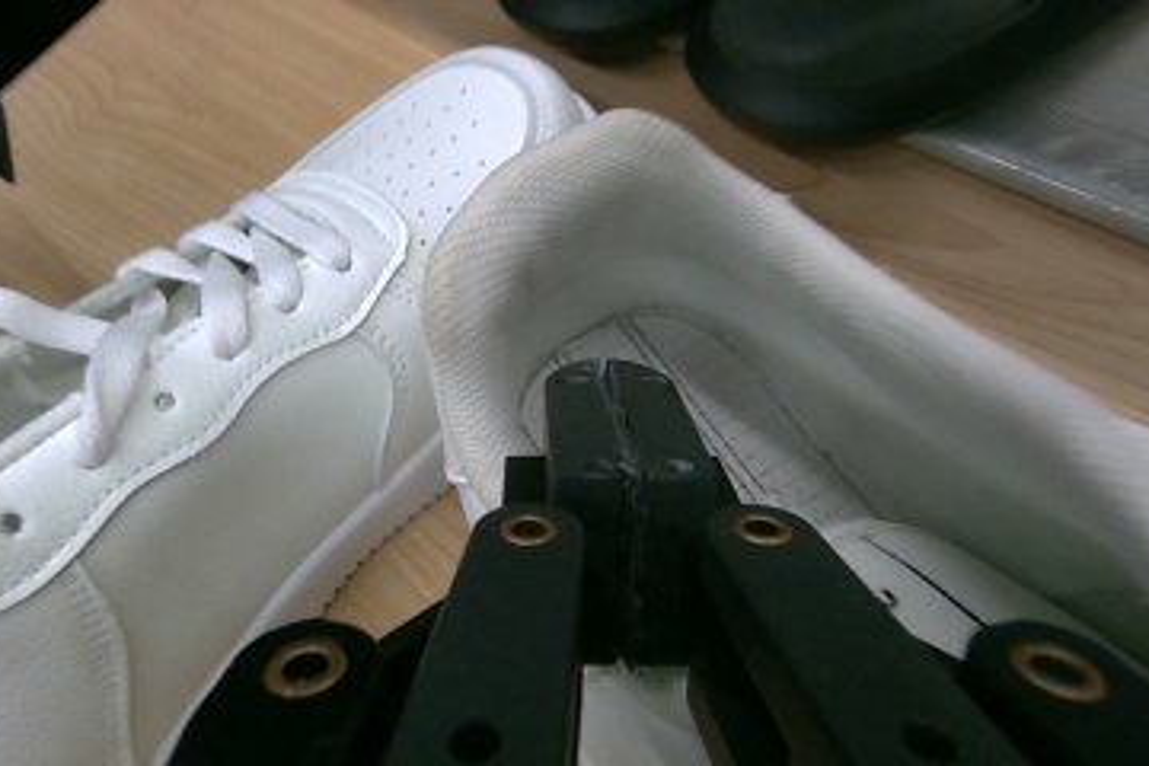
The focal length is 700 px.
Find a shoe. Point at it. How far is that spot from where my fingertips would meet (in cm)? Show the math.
Where the fingertips would meet: pixel (602, 422), depth ≈ 11.2 cm
Shoe: pixel (157, 461), depth ≈ 13.0 cm
Ahead = object depth - fingertip depth = 13.0 - 11.2 = 1.8 cm
Right of the fingertips ≈ -8.2 cm
Down from the fingertips ≈ 0.8 cm
Straight-line distance = √(ahead² + right² + down²) = √(1.8² + (-8.2)² + 0.8²) = 8.4 cm
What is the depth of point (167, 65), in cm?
35.1
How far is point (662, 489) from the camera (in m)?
0.078
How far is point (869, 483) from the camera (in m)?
0.135
